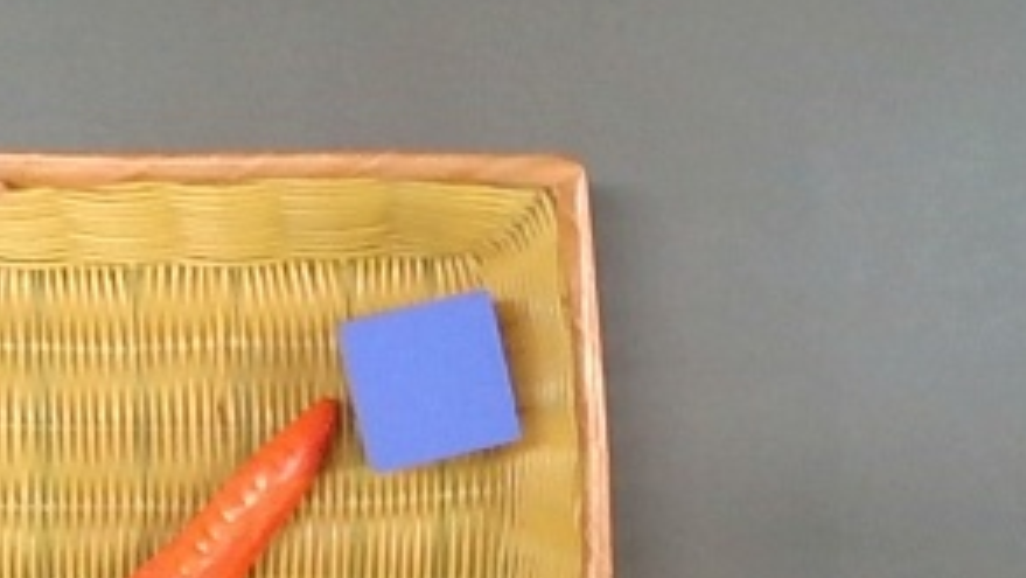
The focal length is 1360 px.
In real life, the one that is shorter in length out of the yellow tray at column 113, row 320 and the purple block at column 432, row 397 is the purple block.
The side of the image the purple block at column 432, row 397 must move toward to reach the yellow tray at column 113, row 320 is the left.
